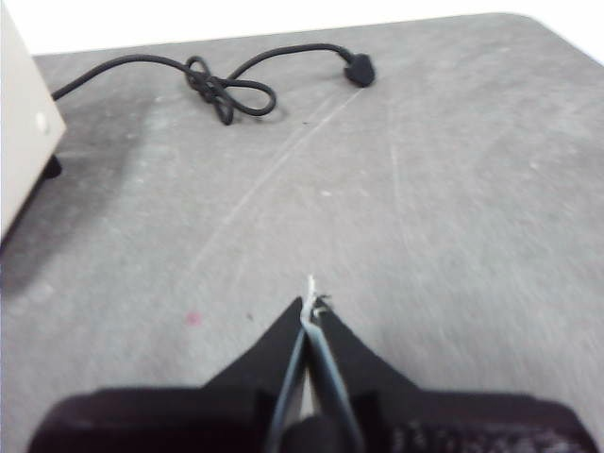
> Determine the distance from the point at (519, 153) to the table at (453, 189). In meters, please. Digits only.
0.084
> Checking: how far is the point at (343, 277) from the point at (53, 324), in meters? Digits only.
0.190
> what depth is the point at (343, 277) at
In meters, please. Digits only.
0.290
